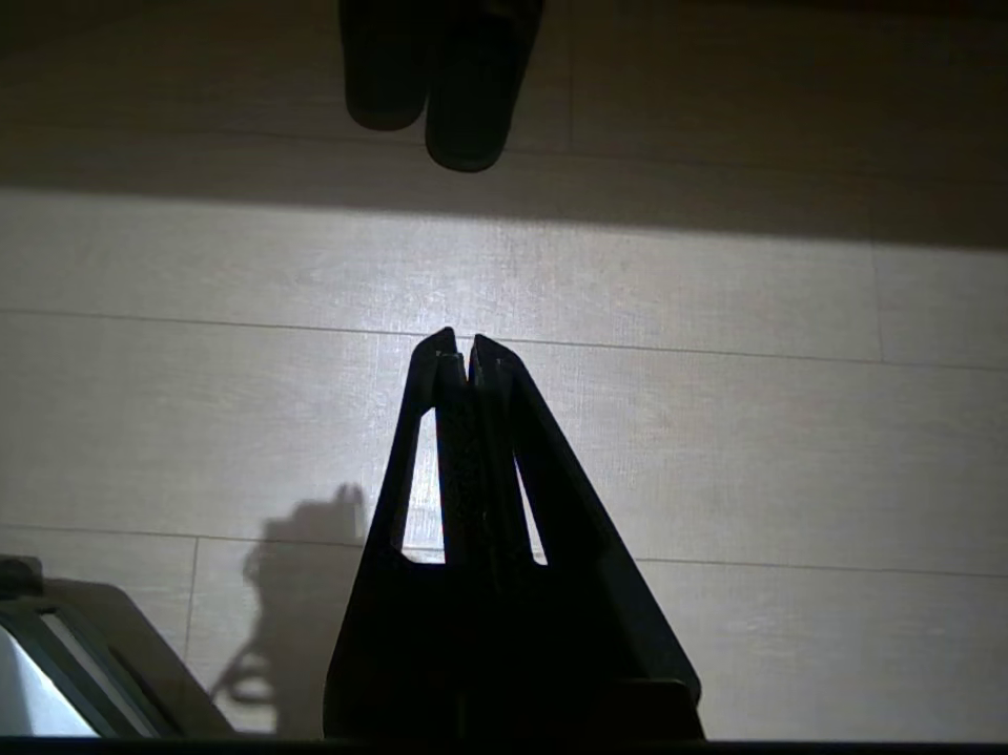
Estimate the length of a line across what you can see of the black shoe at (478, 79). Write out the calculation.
Real size ≈ 8.4 cm
Edge pixels: (436, 67), (518, 90)
Size in the image = √((518 − 436)² + (90 − 67)²) = 85 px
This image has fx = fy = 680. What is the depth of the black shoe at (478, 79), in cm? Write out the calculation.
Distance = focal length × real size ÷ size in the image = 680 × 8.4 ÷ 85 = 67.2 cm
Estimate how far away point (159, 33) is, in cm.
68.5
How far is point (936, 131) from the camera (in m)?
0.690
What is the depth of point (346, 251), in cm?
65.2
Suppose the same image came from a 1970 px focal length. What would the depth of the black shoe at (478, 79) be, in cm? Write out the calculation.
Distance = focal length × real size ÷ size in the image = 1970 × 8.4 ÷ 85 = 194.7 cm
